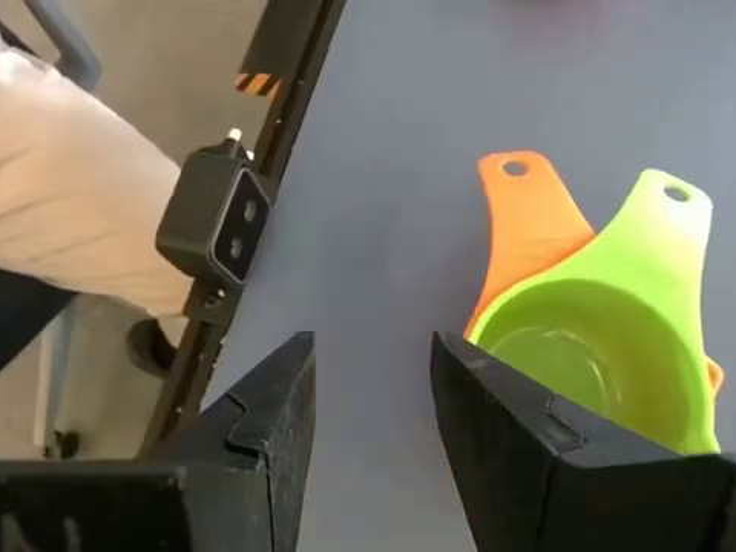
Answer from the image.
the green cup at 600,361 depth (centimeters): 19.2
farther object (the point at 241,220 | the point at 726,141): point at 726,141
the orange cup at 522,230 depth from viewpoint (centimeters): 19.0
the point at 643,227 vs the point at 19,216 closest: point at 643,227
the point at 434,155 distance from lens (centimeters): 26.1
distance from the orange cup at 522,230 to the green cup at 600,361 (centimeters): 5.6
